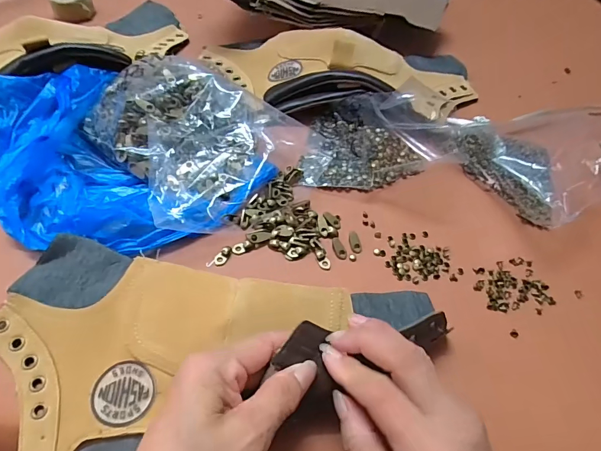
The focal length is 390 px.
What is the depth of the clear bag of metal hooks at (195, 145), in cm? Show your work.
Edges: (132, 63), (249, 199)
True span: about 16.4 cm
Span in the image = sqrt((249 - 132)^2 + (199 - 63)^2) = 179 px
Distance from the camera = focal length * true span / span in the image = 390 * 16.4 / 179 = 35.7 cm
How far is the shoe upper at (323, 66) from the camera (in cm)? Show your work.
Edges: (200, 54), (477, 96)
True span: about 30.9 cm
Span in the image = sqrt((477 - 200)^2 + (96 - 54)^2) = 280 px
Distance from the camera = focal length * true span / span in the image = 390 * 30.9 / 280 = 43.0 cm
